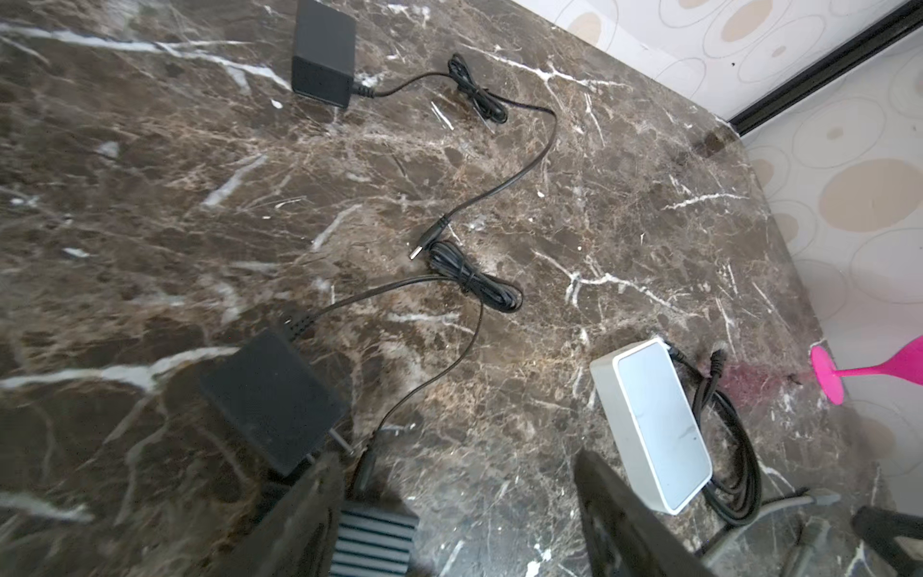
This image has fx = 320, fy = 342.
After a vertical flip of this frame, where would the white box at column 649, row 413 appear: right or left?
right
Suppose a check flags an error unless the black power adapter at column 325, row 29 sits right of the gripper from the camera's view. Would the check pass?
no
